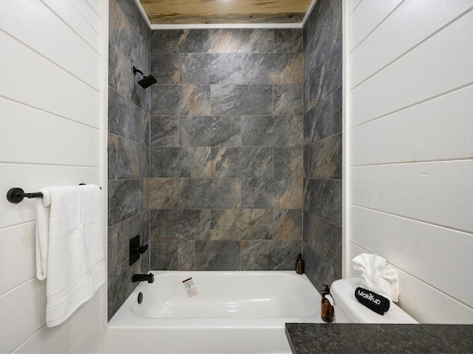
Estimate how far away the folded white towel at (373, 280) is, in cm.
89.7
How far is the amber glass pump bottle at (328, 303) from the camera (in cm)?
141.1
